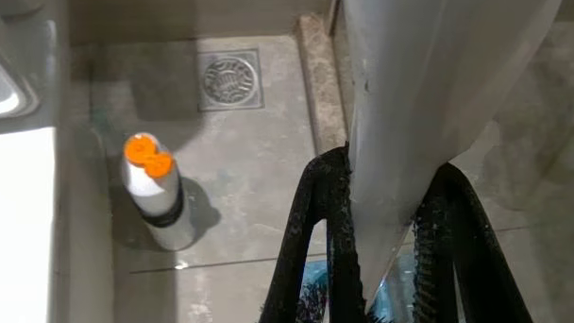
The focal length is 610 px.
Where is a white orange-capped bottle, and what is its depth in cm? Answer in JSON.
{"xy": [152, 180], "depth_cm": 64.0}
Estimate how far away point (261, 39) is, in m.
0.989
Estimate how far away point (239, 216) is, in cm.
89.1
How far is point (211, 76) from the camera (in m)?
0.961
